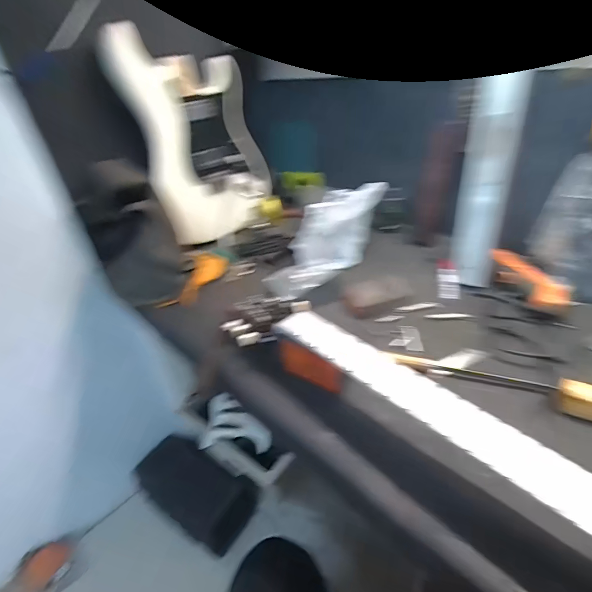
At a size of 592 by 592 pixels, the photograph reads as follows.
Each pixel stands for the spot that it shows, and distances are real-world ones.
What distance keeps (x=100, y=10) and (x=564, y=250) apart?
943 mm

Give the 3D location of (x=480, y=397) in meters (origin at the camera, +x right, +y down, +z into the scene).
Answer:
(0.245, 0.135, 0.484)

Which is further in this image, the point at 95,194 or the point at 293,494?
the point at 293,494

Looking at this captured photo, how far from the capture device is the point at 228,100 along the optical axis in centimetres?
87.8

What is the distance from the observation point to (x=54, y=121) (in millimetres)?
648

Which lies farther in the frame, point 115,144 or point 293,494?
point 293,494

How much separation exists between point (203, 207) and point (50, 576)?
3.713 feet

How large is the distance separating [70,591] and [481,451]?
1284mm

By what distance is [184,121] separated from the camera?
2.562ft

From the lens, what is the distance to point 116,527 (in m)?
1.11

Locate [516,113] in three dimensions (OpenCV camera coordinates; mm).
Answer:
(341, -282, 562)

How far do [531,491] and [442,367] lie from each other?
212 millimetres

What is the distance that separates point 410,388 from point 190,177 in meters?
0.67

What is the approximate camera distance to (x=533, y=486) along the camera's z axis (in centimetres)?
32.2

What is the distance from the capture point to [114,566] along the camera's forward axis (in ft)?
3.58

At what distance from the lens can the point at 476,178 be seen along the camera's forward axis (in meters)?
0.62

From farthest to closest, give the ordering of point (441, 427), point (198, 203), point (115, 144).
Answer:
point (198, 203) → point (115, 144) → point (441, 427)

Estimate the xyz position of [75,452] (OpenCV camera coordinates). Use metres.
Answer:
(-0.639, 0.454, 1.055)

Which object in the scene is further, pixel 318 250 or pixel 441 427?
pixel 318 250

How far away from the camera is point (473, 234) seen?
646mm

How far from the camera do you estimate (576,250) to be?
2.007ft

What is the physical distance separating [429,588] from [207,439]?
0.65 m

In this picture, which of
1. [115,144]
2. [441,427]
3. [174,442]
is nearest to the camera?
[441,427]
